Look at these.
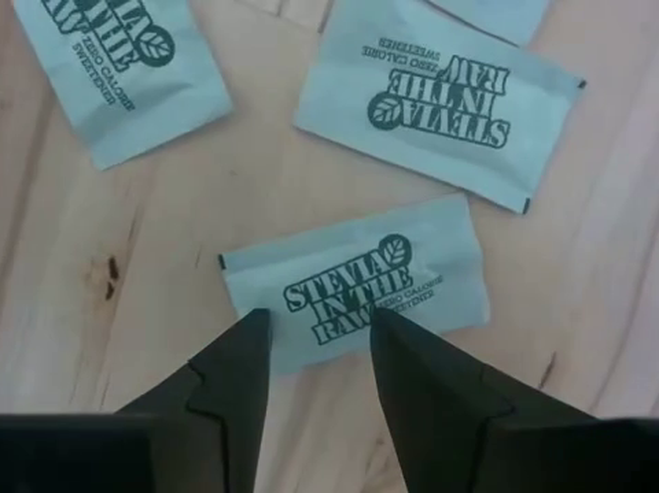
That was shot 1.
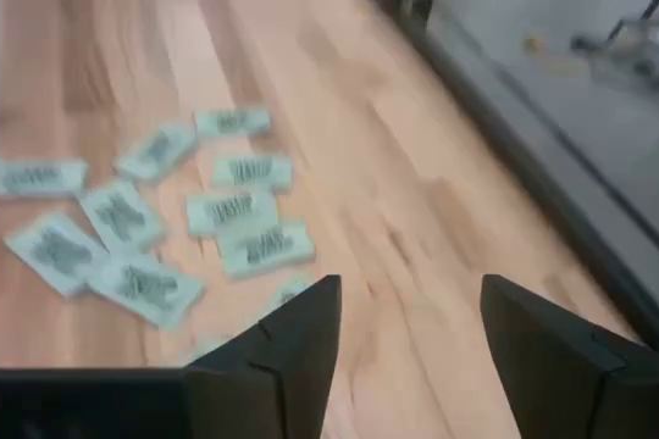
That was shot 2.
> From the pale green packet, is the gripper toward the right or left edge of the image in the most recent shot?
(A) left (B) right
B
